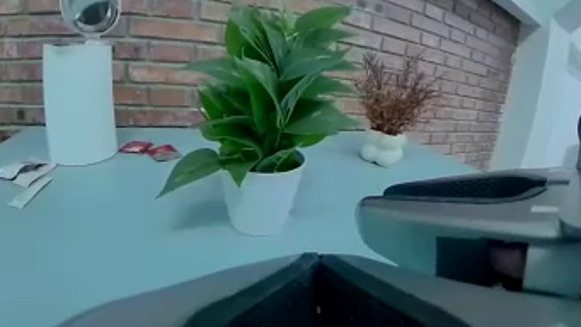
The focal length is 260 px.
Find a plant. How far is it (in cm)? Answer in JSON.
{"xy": [266, 97], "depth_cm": 23.0}
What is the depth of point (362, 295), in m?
0.077
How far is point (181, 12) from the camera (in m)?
0.574
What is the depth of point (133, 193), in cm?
33.1
